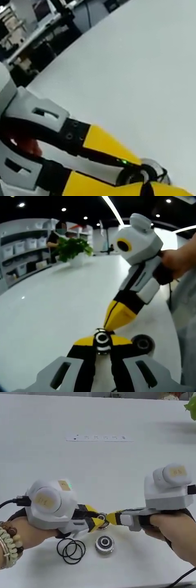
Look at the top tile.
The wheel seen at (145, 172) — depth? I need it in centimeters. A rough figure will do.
Around 13 cm.

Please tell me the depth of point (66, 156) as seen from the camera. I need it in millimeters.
Maybe 231 mm.

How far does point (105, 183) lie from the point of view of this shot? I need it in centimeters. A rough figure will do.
12 cm or so.

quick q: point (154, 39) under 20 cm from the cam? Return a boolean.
False

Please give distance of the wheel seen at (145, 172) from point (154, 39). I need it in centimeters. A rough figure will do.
Straight line: 27 cm.

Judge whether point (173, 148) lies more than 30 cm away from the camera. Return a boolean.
False

